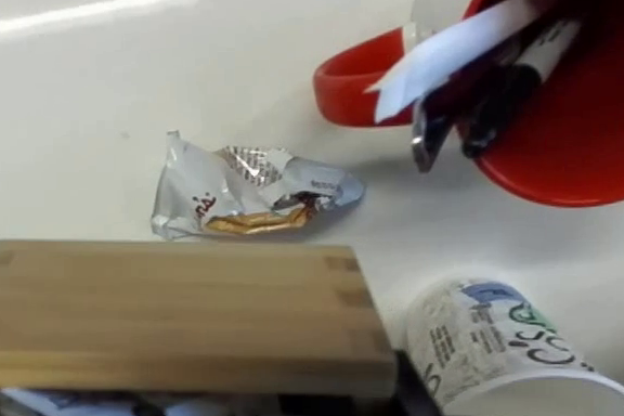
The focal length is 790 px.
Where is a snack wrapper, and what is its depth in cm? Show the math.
Location: (241, 191)
Opposite edges: (158, 183), (329, 210)
Span in pixels = sqrt((329 - 158)^2 + (210 - 183)^2) = 173 px
Real span: about 7.4 cm
Depth = focal length * real span / span in pixels = 790 * 7.4 / 173 = 33.8 cm
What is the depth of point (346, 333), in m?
0.152
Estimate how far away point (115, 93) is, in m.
0.354
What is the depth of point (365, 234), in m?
0.379
